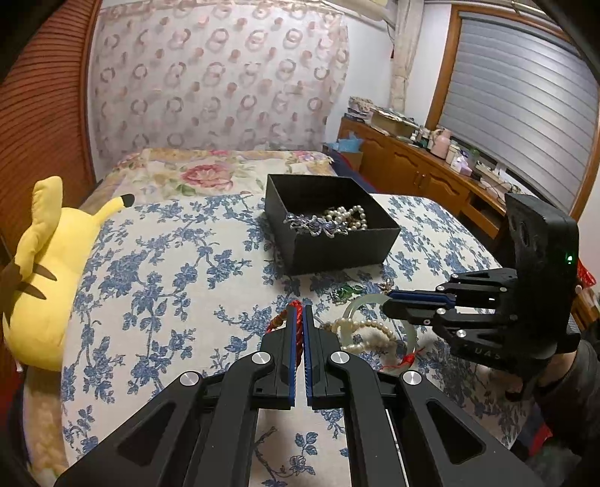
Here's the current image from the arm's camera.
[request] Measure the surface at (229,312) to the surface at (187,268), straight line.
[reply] 7.1 cm.
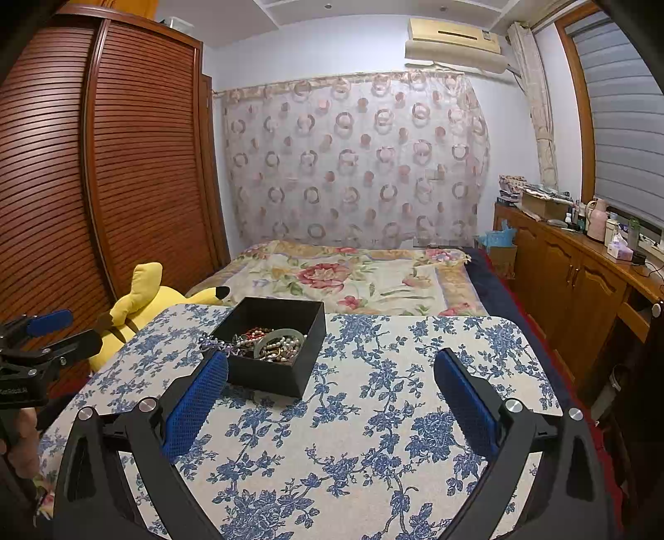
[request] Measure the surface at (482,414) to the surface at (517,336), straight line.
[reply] 35.6 cm.
